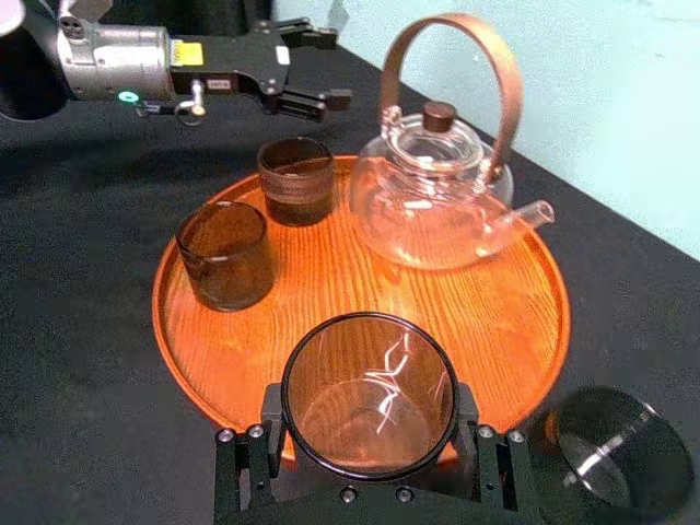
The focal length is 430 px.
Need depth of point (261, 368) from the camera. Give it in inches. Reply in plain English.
The z-distance from the camera to point (261, 368) is 12.0 in.

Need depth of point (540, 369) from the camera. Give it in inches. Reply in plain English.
The z-distance from the camera to point (540, 369) is 12.0 in.

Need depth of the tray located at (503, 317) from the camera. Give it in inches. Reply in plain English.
The z-distance from the camera to the tray located at (503, 317) is 13.4 in.

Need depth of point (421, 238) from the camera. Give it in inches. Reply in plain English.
The z-distance from the camera to point (421, 238) is 13.7 in.

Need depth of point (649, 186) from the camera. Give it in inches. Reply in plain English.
The z-distance from the camera to point (649, 186) is 16.6 in.

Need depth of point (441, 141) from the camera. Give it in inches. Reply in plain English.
The z-distance from the camera to point (441, 141) is 13.7 in.

